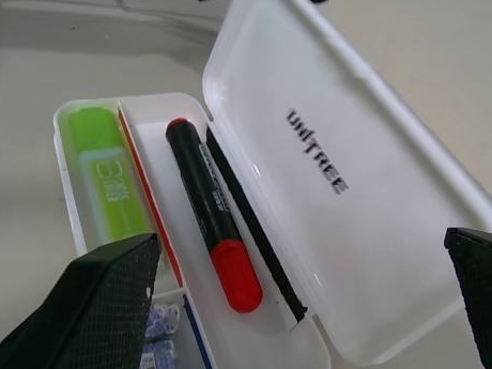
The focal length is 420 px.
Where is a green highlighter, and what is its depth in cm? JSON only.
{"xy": [120, 209], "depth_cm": 20.1}
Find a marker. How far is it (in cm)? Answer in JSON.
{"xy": [227, 248], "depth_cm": 20.1}
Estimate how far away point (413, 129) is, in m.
0.151
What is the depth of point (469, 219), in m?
0.136
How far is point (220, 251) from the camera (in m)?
0.202
